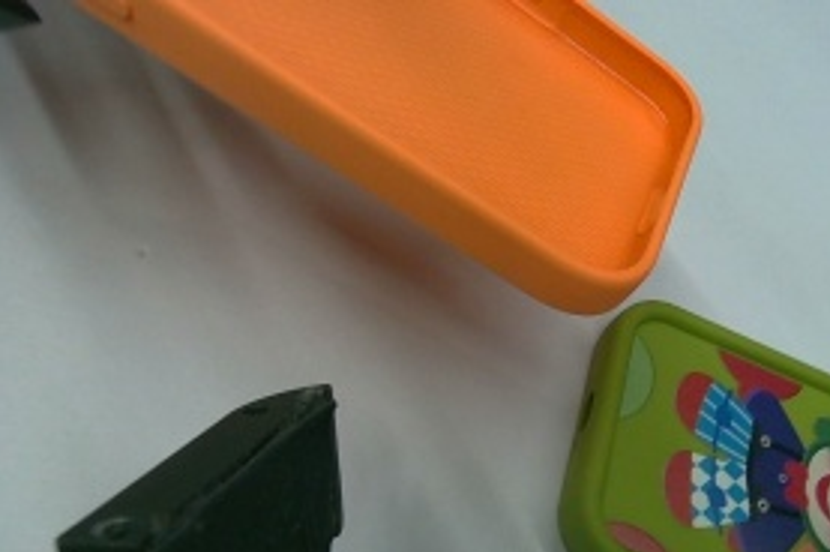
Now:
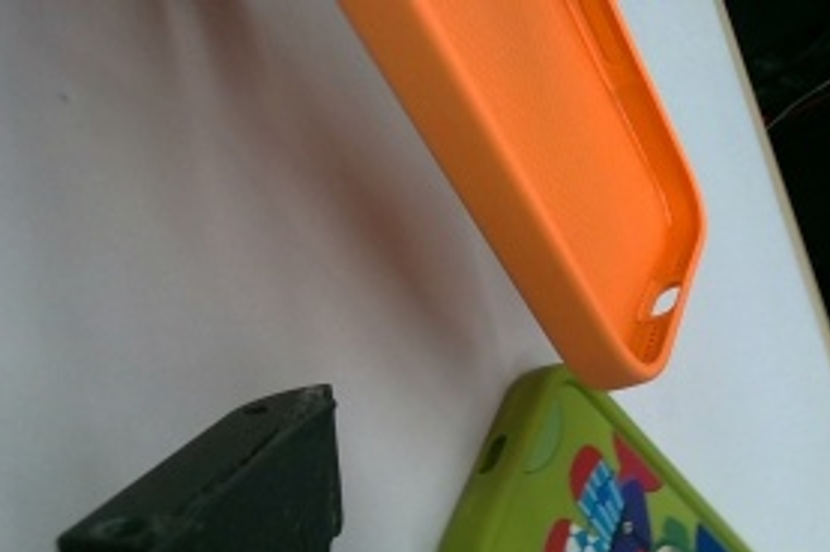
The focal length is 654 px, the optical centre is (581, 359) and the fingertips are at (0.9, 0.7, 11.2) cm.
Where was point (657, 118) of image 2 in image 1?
[608, 31]
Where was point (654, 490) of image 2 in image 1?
[792, 395]
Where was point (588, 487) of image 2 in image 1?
[703, 413]
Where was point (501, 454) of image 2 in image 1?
[592, 408]
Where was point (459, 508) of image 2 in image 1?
[569, 470]
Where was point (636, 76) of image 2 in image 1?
[567, 3]
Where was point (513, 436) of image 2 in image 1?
[599, 388]
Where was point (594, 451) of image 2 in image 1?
[701, 376]
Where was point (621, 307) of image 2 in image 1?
[609, 228]
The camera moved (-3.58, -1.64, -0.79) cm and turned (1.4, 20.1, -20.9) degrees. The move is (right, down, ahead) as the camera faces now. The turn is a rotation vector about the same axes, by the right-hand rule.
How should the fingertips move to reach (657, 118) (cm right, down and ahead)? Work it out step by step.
Same point in image 1: (608, 31)
Lens distortion: small
With the camera's turn undone = (608, 31) rotated by (-1.4, -20.1, 20.9) degrees = (495, 35)
Parallax in x = 495 - 657 = -162 px
Pixels from centre = 495 - 581 = -86 px
Depth = (focal length * move right - pixels from centre * move ahead) / parallax = (654 * (-3.58) - (-86) * (-0.79)) / (-162) = (-2341.32 - 67.94) / (-162) = -2409.26 / (-162) = 14.9 cm
Right of the camera = (x - centre x) * depth / focal length = (657 - 581) * 14.9 / 654 = 1.7 cm
Down from the camera = (y - centre y) * depth / focal length = (118 - 359) * 14.9 / 654 = -5.5 cm
From the fingertips = (right, down, depth) - fingertips = (1.7, -5.5, 14.9) - (0.9, 0.7, 11.2) = (0.8, -6.2, 3.7) cm
Between the fingers? no
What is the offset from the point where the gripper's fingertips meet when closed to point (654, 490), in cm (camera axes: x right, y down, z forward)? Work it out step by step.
Same point in image 1: (792, 395)
Lens distortion: small
With the camera's turn undone = (792, 395) rotated by (-1.4, -20.1, 20.9) degrees = (533, 438)
Parallax in x = 533 - 654 = -121 px
Pixels from centre = 533 - 581 = -48 px
Depth = (focal length * move right - pixels from centre * move ahead) / parallax = (654 * (-3.58) - (-48) * (-0.79)) / (-121) = (-2341.32 - 37.92) / (-121) = -2379.24 / (-121) = 19.7 cm
Right of the camera = (x - centre x) * depth / focal length = (654 - 581) * 19.7 / 654 = 2.2 cm
Down from the camera = (y - centre y) * depth / focal length = (490 - 359) * 19.7 / 654 = 3.9 cm
From the fingertips = (right, down, depth) - fingertips = (2.2, 3.9, 19.7) - (0.9, 0.7, 11.2) = (1.3, 3.2, 8.5) cm
Between the fingers? no
